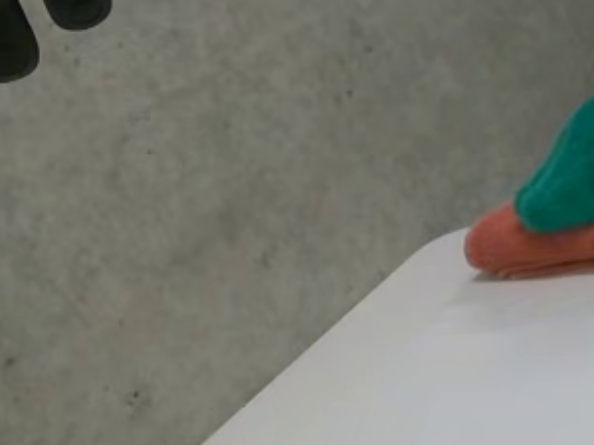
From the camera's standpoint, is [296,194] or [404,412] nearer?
[404,412]

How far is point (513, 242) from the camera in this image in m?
0.66

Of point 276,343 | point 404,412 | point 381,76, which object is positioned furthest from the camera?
point 381,76

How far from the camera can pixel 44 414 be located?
0.66 metres

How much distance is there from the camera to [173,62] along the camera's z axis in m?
0.81

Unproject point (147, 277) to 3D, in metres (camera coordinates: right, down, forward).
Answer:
(-0.142, 0.053, 0.743)

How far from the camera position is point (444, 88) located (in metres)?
1.06

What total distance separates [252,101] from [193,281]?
0.22 metres

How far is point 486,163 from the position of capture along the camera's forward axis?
1.09 metres

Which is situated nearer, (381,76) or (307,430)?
(307,430)

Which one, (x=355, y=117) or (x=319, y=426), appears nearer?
(x=319, y=426)

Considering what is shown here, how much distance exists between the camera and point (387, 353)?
0.69 metres

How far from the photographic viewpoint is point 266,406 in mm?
740

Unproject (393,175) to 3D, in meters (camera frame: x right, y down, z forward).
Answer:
(0.120, -0.058, 0.971)

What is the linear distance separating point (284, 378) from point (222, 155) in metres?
0.24

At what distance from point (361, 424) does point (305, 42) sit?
502mm

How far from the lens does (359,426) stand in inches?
22.91

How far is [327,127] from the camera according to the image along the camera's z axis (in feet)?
3.02

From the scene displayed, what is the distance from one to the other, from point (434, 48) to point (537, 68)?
23.5cm

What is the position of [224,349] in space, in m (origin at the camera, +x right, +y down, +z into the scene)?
(-0.072, 0.128, 0.778)

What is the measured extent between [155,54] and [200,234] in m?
0.19

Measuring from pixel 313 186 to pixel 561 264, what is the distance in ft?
1.08

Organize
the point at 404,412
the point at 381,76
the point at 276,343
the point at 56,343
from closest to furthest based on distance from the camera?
1. the point at 404,412
2. the point at 56,343
3. the point at 276,343
4. the point at 381,76
